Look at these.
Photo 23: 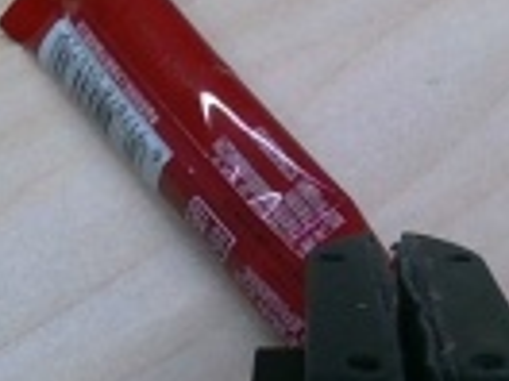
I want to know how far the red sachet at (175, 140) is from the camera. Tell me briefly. About 4.5 inches.
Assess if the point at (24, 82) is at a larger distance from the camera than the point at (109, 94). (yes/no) Yes.
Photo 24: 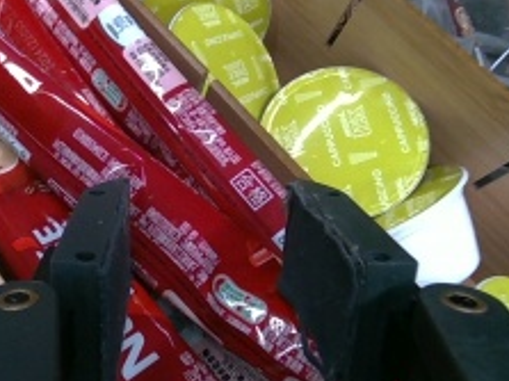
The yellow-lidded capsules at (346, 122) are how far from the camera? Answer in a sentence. I'd estimate 6.8 inches.
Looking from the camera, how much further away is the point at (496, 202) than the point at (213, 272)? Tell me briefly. About 2.7 inches further away.
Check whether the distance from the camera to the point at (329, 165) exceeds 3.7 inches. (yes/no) Yes.
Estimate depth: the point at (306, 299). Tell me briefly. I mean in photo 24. About 3.5 inches.
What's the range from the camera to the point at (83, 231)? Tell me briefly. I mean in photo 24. 2.9 inches or so.
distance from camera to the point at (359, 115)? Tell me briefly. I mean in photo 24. Roughly 6.8 inches from the viewpoint.
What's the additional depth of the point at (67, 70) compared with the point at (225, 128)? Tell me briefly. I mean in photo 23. Just about 1.1 inches.
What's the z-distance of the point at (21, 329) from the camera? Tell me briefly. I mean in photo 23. Estimated at 5.0 inches.
